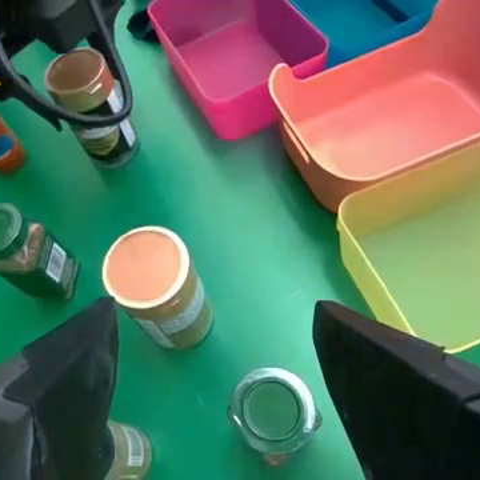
Question: To keep the part of the orange tray at column 438, row 91 in the shot while discarding one half, left or right, which half goes?
Answer: Left.

Question: If this photo were printed as a transparency, would the blue tray at column 362, row 26 appear on the right or left when viewed face-down?
Answer: Left.

